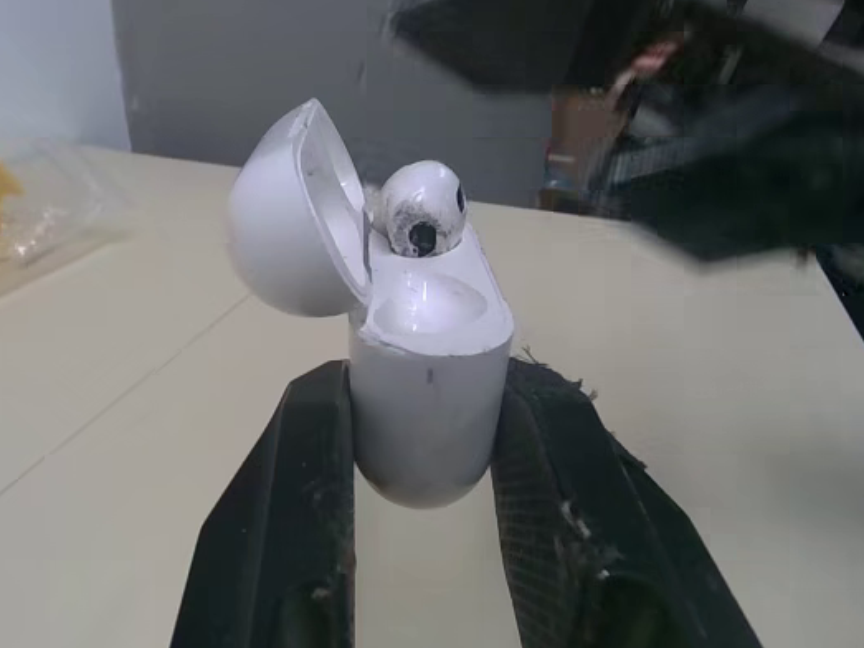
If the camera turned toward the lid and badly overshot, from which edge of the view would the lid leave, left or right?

Right

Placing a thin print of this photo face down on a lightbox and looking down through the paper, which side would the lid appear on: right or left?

Right

